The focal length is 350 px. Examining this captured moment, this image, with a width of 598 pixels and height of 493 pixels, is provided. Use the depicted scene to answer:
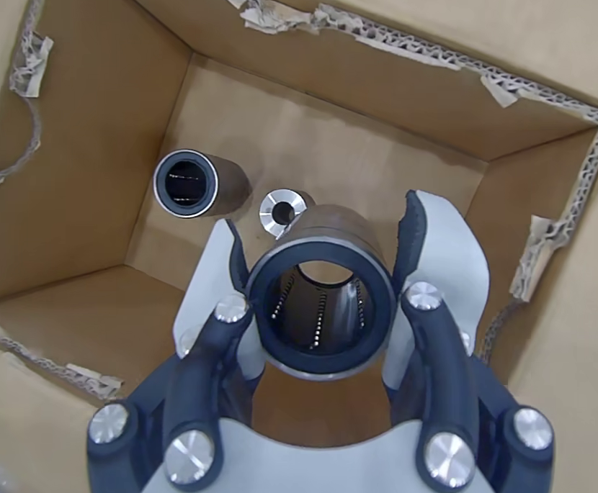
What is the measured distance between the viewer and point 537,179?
6.85 inches

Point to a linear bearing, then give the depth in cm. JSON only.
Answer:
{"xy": [321, 363], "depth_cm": 10.4}

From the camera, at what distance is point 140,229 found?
34.8 centimetres

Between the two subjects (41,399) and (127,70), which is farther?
(127,70)

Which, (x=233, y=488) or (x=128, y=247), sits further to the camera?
(x=128, y=247)

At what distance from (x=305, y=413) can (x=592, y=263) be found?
0.190 meters

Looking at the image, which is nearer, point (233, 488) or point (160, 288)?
point (233, 488)

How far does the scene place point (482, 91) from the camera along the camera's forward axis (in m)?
0.149

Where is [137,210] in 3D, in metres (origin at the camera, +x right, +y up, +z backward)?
(-0.156, 0.035, -0.341)

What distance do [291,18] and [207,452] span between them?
17.7 centimetres

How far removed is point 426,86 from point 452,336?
14.9 cm

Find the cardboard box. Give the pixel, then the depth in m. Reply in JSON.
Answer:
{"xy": [347, 72], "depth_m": 0.202}

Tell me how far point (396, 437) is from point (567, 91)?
0.155 meters

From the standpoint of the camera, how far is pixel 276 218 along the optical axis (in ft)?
0.896

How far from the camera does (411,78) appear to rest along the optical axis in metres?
0.168

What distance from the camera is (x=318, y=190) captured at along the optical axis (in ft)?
1.008

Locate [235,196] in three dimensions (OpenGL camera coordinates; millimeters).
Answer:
(-55, 43, -294)

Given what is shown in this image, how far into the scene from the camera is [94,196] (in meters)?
0.281

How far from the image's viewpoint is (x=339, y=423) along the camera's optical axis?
235mm
